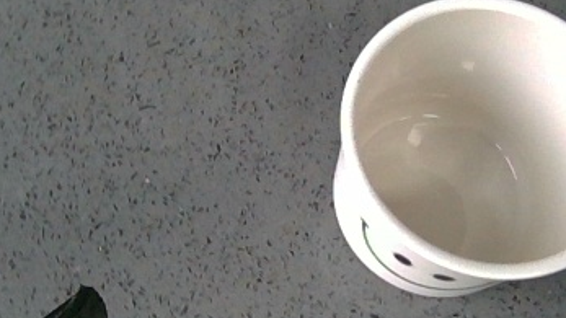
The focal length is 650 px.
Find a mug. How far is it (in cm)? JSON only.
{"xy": [490, 167], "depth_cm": 27.9}
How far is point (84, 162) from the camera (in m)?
0.27
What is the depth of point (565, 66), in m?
0.21
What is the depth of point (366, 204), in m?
0.19
